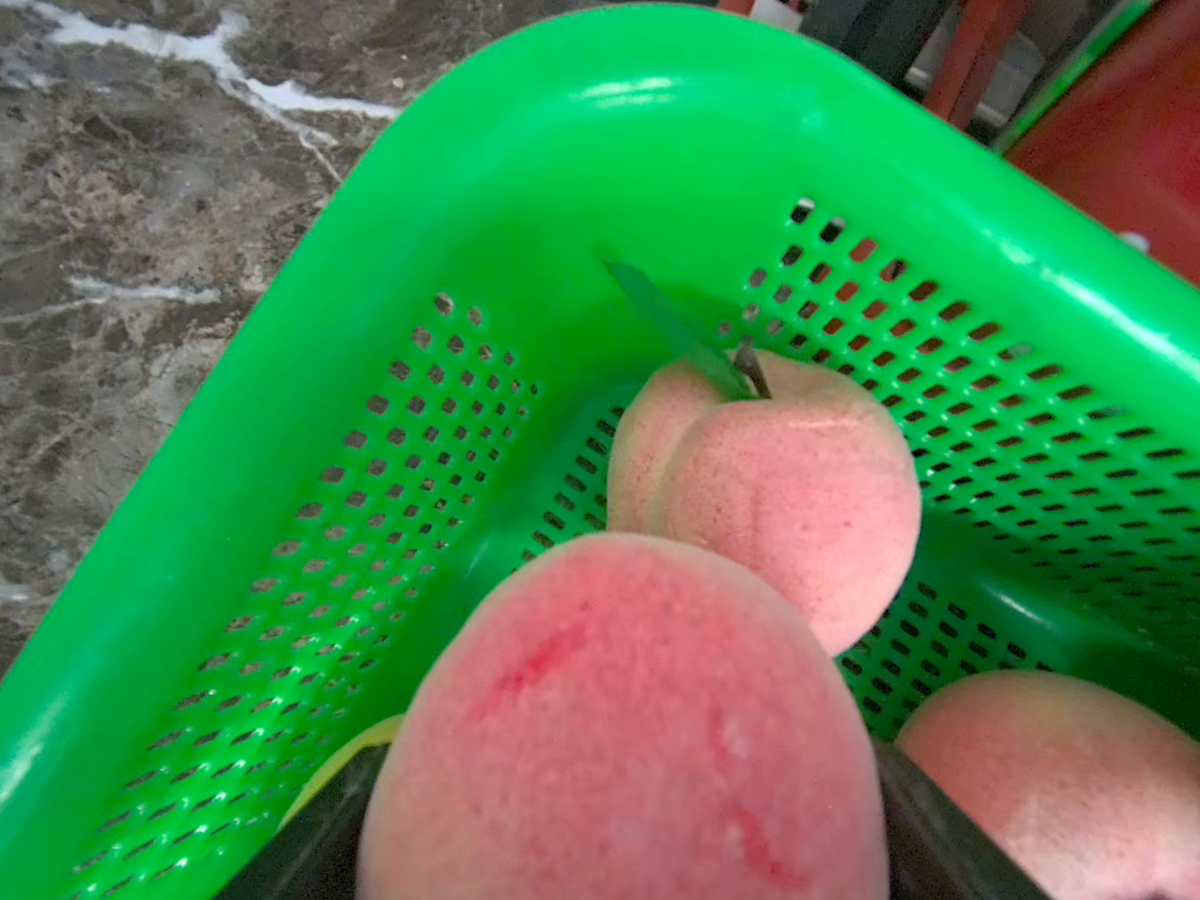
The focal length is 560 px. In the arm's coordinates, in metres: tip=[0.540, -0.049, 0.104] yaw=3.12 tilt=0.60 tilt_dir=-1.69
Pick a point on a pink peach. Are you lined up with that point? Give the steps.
Pink peach: at (613, 732)
Spot straight below the gripper: (627, 770)
Gap right in the picture ≈ -0.003 m
Gap up in the picture ≈ 0.016 m
Picture right, in the arm's axes = (cos(yaw), sin(yaw)) = (cos(3.12), sin(3.12)) = (-1.000, 0.022)
Picture up, in the arm's axes = (-sin(yaw), cos(yaw)) = (-0.022, -1.000)
Move = gap right × picture right + gap up × picture up = -0.003 × (-1.000, 0.022) + 0.016 × (-0.022, -1.000) = (0.003, -0.016) m
New position = tip + move = (0.540, -0.049) + (0.003, -0.016) = (0.543, -0.065) m
Length of the move = √(0.003² + (-0.016)²) = 0.016 m
Lined up (within 0.02 m)? 0.016 < 0.02, so yes
